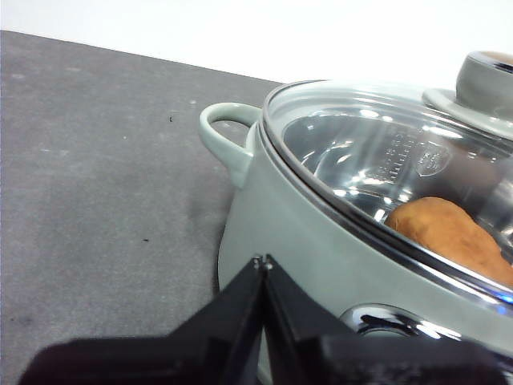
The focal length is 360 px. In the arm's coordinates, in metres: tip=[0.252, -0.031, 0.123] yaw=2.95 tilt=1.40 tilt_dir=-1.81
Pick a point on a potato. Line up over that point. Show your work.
Potato: at (454, 237)
Spot straight below the gripper: below the picture
Error right in the picture ≈ 0.115 m
Error up in the picture ≈ 0.067 m
Picture right, in the arm's axes = (cos(yaw), sin(yaw)) = (cos(2.95), sin(2.95)) = (-0.982, 0.190)
Picture up, in the arm's axes = (-sin(yaw), cos(yaw)) = (-0.190, -0.982)
Move = error right × picture right + error up × picture up = 0.115 × (-0.982, 0.190) + 0.067 × (-0.190, -0.982) = (-0.126, -0.044) m
Target = tip + move = (0.252, -0.031) + (-0.126, -0.044) = (0.126, -0.075) m
Length of the move = √((-0.126)² + (-0.044)²) = 0.133 m
Already lined up (within 0.02 m)? 0.133 ≥ 0.02, so no
